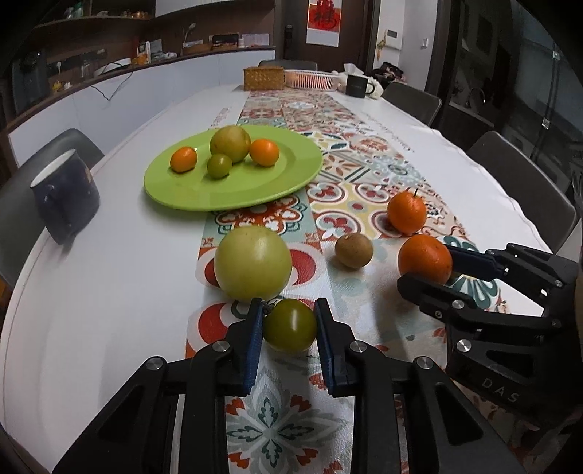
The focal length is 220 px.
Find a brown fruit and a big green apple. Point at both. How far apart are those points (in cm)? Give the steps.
Brown fruit: at (353, 251), depth ≈ 15.2 cm
Big green apple: at (252, 267), depth ≈ 11.9 cm
Gap in the image plane ≈ 6.6 cm
Depth gap = 15.2 − 11.9 = 3.3 cm
Straight-line distance = √(gap in the image plane² + depth gap²) = √(6.6² + 3.3²) = 7.4 cm
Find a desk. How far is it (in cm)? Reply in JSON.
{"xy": [120, 263], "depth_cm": 15.9}
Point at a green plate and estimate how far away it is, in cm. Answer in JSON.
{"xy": [292, 175], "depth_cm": 22.7}
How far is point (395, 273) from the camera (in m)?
0.166
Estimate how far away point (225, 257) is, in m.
0.120
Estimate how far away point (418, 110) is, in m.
0.623
